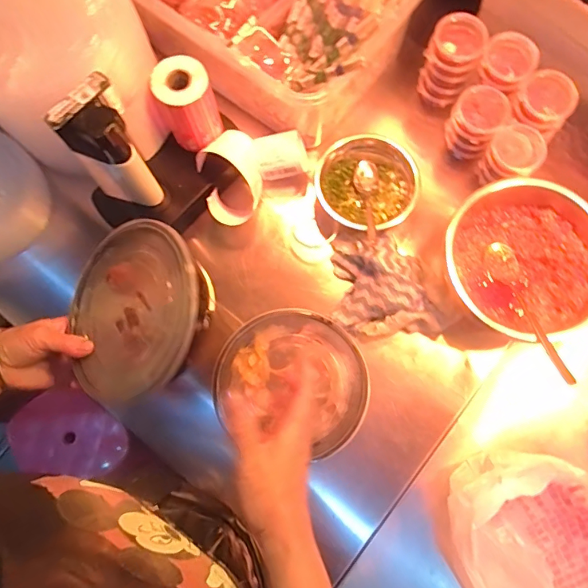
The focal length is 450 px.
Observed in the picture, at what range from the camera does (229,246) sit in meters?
0.628

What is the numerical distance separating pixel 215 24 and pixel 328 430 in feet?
1.688

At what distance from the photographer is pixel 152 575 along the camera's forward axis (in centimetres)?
25.3

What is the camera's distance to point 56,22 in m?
0.528

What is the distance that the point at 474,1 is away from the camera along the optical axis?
67.5cm

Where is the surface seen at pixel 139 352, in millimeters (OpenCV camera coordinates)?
(-135, 52, 401)

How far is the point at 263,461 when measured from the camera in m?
0.322

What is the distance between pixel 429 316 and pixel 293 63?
14.12 inches

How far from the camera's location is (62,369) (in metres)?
0.485

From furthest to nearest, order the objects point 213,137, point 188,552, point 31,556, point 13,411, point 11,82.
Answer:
point 13,411
point 213,137
point 11,82
point 188,552
point 31,556

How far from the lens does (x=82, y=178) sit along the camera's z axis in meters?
0.687

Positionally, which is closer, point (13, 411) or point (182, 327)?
point (182, 327)

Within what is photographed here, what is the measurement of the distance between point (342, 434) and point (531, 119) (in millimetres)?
461

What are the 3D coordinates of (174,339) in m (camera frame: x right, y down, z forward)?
(-0.099, 0.039, 0.383)

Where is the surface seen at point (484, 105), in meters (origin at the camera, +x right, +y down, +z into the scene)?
(0.244, -0.241, 0.572)

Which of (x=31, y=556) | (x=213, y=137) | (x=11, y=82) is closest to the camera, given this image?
(x=31, y=556)

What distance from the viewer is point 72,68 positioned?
505mm

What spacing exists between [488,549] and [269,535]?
34.9cm

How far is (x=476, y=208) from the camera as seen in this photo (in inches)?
22.80

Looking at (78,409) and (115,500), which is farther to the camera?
(78,409)

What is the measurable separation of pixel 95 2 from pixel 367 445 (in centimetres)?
60.3

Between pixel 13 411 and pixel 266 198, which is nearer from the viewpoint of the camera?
pixel 266 198

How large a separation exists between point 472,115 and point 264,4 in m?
0.298
